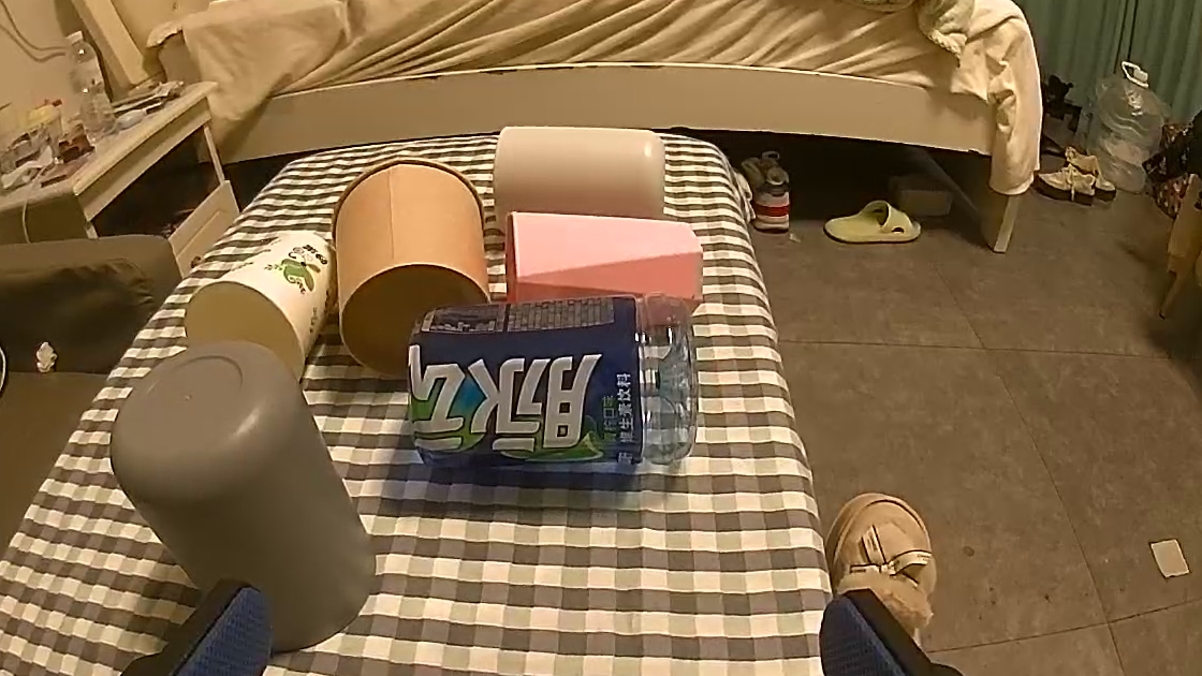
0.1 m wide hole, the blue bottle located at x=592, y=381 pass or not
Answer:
yes
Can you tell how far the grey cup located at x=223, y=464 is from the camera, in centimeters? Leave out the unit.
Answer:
17.2
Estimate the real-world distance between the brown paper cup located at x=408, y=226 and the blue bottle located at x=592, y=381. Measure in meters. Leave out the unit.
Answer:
0.123
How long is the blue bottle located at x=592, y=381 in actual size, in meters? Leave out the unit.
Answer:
0.106
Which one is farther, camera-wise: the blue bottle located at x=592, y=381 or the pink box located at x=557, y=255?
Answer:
pink box
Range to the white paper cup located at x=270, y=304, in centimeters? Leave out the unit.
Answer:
29.2
